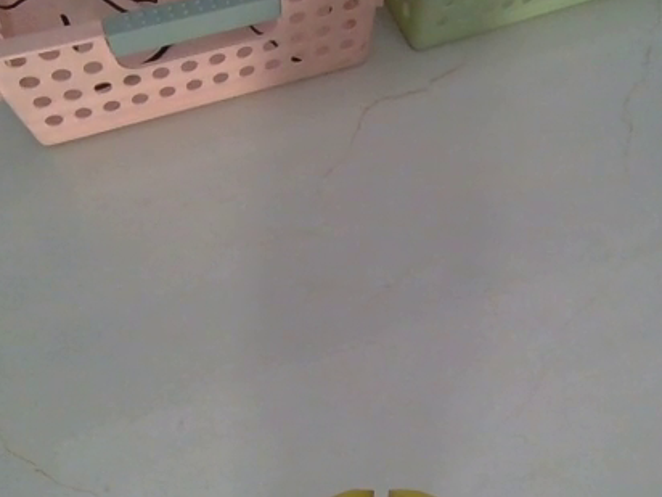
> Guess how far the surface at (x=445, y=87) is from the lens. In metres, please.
It's about 0.381 metres away.
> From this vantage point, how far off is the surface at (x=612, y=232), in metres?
0.341 metres or so.
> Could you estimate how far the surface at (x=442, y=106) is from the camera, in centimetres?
Estimated at 37.5 centimetres.
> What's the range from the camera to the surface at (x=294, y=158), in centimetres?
It's about 35.8 centimetres away.
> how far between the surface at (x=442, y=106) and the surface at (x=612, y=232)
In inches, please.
It's about 4.8 inches.
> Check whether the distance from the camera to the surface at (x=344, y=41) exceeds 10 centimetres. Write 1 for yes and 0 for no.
1
